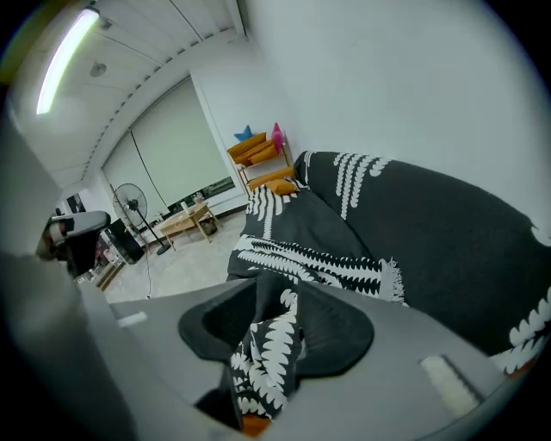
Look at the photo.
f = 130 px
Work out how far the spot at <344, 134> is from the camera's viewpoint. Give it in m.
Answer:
0.473 m
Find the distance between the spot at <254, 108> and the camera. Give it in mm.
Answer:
1369 mm
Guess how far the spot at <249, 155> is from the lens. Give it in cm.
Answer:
146.5 cm
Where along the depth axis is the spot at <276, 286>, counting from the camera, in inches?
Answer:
12.9 in
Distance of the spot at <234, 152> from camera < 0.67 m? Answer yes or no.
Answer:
no
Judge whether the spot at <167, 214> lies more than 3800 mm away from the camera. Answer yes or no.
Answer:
no
